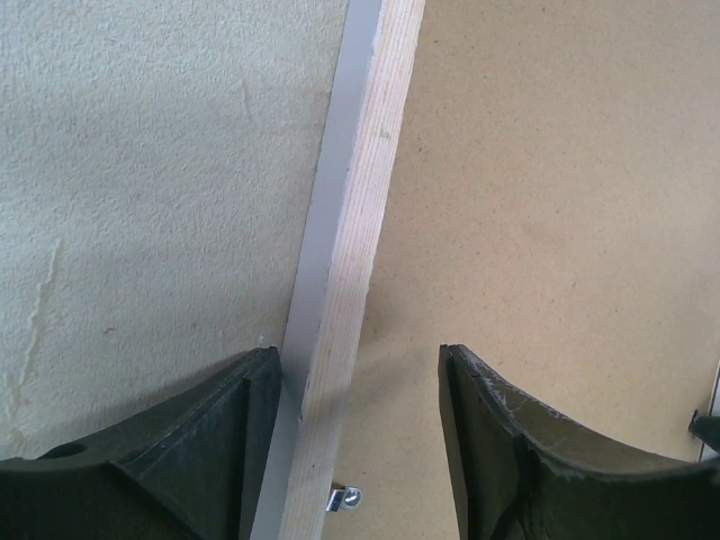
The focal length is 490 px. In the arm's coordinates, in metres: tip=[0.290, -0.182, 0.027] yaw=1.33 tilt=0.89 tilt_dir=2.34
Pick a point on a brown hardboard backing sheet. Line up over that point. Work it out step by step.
Brown hardboard backing sheet: at (586, 118)
Where the gripper would land: (342, 349)
Gap right in the picture ≈ 0.129 m
Gap up in the picture ≈ 0.088 m
Picture right, in the arm's axes = (cos(yaw), sin(yaw)) = (cos(1.33), sin(1.33)) = (0.238, 0.971)
Picture up, in the arm's axes = (-sin(yaw), cos(yaw)) = (-0.971, 0.238)
Move = gap right · picture right + gap up · picture up = 0.129 · (0.238, 0.971) + 0.088 · (-0.971, 0.238) = (-0.055, 0.146) m
Target = tip + move = (0.290, -0.182) + (-0.055, 0.146) = (0.235, -0.036) m
Distance to move = √((-0.055)² + 0.146²) = 0.156 m
Lined up before the move (within 0.02 m)? 0.156 ≥ 0.02, so no
